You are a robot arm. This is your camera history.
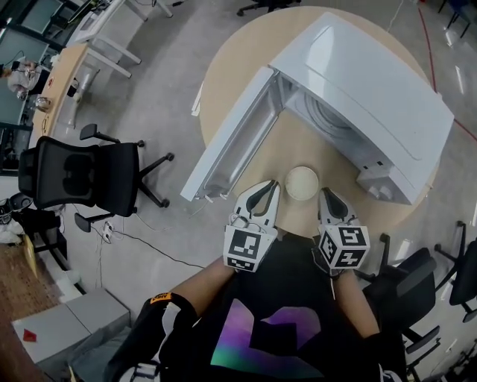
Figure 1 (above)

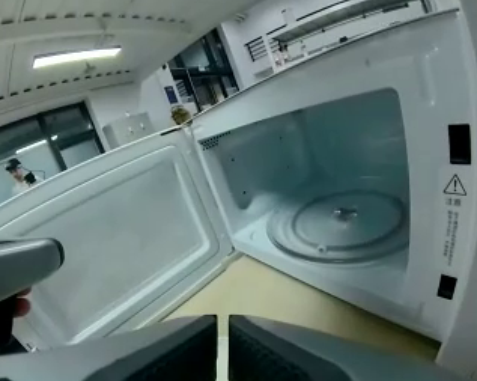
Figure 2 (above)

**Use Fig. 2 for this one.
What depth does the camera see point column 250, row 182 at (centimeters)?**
Estimated at 43.0 cm.

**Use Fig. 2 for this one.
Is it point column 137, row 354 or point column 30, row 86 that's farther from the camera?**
The farther one is point column 30, row 86.

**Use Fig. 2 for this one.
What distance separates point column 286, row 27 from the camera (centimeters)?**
I'd estimate 244.8 cm.

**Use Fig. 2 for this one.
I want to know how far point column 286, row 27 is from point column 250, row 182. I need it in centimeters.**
Roughly 287.3 cm in a straight line.

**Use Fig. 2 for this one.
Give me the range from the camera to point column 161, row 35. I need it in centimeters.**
Close to 321.8 cm.

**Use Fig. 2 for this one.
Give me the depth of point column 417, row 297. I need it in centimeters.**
It's about 14.9 cm away.

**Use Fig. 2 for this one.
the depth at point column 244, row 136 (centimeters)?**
Depth: 40.6 cm.

